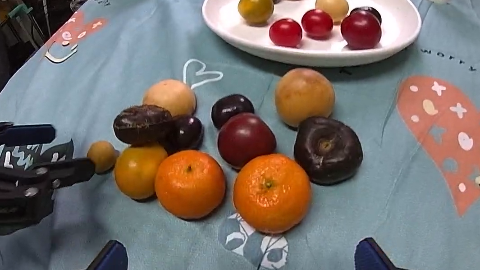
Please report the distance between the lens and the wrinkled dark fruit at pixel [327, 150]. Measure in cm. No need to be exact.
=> 17
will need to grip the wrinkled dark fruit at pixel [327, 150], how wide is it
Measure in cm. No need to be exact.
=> 5
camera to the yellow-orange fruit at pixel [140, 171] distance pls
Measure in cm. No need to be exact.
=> 17
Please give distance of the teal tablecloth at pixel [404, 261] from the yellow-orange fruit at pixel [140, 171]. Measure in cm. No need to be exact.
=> 18
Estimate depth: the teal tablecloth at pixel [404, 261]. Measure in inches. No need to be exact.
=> 6
